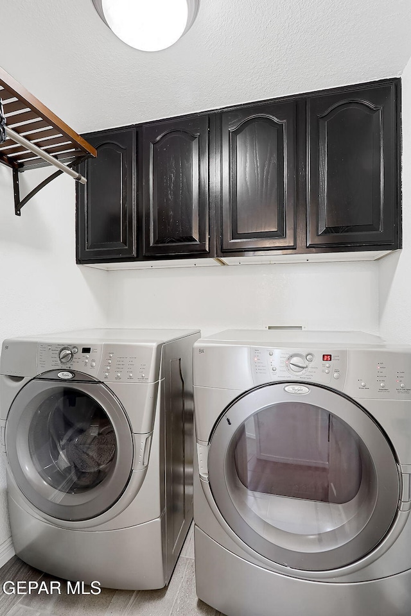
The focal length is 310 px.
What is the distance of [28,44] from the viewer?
4.19ft

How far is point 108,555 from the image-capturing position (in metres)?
1.33

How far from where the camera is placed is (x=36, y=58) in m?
1.35

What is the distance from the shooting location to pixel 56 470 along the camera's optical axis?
4.61 feet

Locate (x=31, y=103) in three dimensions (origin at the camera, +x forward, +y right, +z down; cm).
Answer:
(112, -62, -73)

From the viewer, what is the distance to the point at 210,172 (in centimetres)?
174

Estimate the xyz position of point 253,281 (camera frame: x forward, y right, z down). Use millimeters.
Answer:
(2010, 306, -171)

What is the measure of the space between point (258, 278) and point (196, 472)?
1188 mm

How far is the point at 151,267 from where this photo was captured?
7.16 feet

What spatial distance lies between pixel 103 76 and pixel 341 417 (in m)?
1.78

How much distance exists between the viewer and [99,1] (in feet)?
3.45

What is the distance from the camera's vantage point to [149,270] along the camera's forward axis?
7.29ft

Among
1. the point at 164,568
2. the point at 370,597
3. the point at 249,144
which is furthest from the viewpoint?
the point at 249,144

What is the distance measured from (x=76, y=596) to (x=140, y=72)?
2332 mm

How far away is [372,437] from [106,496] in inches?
41.5

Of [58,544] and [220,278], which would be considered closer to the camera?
[58,544]

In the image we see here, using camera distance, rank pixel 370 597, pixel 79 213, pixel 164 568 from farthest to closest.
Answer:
pixel 79 213
pixel 164 568
pixel 370 597

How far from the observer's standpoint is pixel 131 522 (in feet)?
4.26

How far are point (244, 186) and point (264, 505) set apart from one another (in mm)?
1492

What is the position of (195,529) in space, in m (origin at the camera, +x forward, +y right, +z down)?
(1.28, -0.04, 0.91)

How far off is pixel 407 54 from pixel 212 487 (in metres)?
1.97

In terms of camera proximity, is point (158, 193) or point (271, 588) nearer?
point (271, 588)
